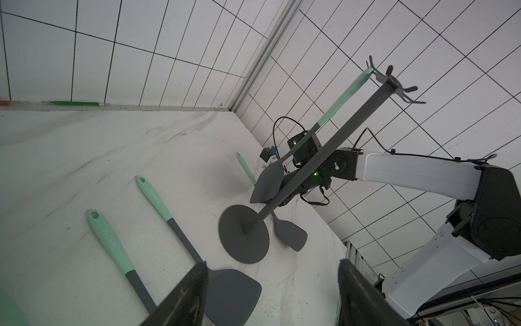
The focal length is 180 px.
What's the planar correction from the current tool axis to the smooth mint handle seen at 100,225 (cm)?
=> 25.9 cm left and 11.7 cm down
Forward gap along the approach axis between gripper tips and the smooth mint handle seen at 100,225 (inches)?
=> roughly 5.8 in
